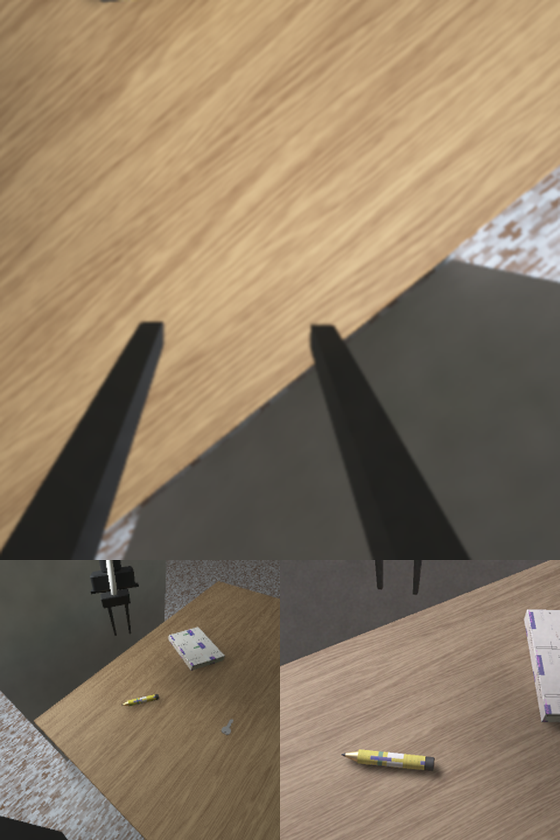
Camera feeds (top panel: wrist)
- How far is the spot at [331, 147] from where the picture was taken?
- 225 mm
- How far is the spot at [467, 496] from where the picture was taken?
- 547 mm
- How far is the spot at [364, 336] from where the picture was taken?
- 1104 mm
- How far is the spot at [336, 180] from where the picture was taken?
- 228 mm
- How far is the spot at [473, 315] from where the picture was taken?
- 855 mm
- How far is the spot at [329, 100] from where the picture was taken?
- 221 mm
